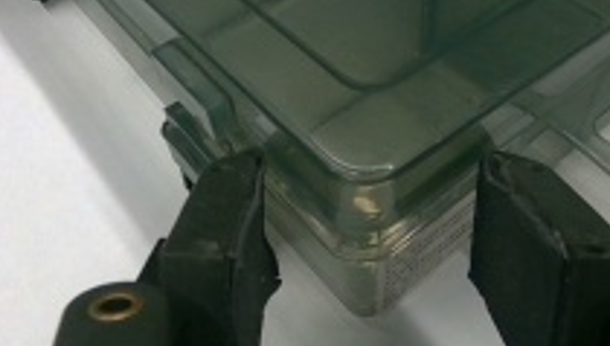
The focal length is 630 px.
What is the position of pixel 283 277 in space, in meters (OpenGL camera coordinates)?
(-0.004, -0.022, -0.133)

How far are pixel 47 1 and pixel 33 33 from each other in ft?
0.047

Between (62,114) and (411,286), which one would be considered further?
(62,114)

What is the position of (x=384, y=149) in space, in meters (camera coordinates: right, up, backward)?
(0.010, 0.003, -0.081)

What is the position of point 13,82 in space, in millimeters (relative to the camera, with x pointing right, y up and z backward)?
(-83, 26, -181)

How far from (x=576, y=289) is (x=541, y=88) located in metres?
0.034

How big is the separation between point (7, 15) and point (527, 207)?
18.0 cm

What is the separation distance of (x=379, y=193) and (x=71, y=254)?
92 mm

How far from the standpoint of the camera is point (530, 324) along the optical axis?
2.97 inches

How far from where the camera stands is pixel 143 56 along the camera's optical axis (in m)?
0.148

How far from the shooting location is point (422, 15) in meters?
0.135

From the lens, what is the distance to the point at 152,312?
0.065m

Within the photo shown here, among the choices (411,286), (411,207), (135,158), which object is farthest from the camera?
(135,158)

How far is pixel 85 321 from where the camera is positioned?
0.210ft

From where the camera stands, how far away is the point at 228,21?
100mm

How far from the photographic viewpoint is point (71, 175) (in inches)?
6.26

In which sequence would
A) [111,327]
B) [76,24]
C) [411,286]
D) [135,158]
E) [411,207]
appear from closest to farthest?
[111,327] < [411,207] < [411,286] < [135,158] < [76,24]

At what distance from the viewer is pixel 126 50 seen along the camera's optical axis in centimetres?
16.8

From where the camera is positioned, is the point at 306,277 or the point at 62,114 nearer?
the point at 306,277

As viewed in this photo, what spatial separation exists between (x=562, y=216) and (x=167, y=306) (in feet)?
0.152

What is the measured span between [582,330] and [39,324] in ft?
0.365

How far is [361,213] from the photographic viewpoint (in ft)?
0.269

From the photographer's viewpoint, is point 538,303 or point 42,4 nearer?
point 538,303
